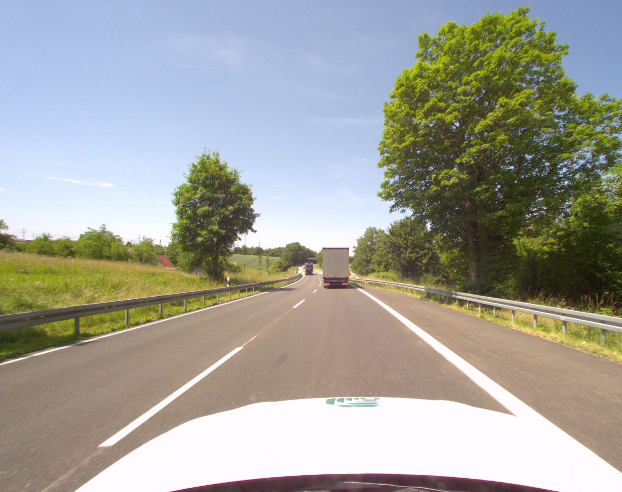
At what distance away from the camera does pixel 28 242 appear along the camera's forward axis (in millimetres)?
69131

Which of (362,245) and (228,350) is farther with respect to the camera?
(362,245)

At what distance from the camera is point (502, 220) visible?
14.6m

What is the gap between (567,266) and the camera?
1645cm

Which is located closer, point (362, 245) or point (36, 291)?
point (36, 291)

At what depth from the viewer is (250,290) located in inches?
1103

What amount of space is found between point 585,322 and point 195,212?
86.5 feet

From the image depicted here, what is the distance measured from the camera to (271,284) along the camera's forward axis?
36.0 m

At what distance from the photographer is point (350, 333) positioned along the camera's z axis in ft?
25.3

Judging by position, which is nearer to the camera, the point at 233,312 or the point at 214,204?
the point at 233,312

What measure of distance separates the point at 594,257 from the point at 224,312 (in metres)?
18.7

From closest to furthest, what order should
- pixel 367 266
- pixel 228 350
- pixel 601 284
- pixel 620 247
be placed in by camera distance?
pixel 228 350 → pixel 620 247 → pixel 601 284 → pixel 367 266

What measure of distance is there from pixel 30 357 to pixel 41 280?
9777 millimetres

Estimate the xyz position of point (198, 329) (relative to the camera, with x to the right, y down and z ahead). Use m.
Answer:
(-2.95, 2.19, 9.11)

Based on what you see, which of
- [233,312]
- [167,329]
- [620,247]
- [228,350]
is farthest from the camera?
[620,247]

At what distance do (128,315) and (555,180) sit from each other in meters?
18.6

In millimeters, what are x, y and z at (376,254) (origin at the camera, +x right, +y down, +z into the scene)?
(14979, 1976, 73369)

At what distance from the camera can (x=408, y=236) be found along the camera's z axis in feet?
115

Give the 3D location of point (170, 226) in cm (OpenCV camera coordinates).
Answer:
(-1162, -156, 2979)

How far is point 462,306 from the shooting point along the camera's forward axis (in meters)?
14.7

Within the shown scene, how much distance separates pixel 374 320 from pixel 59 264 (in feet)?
86.8

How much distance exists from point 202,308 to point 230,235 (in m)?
18.0

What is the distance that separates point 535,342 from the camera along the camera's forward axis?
6806 mm
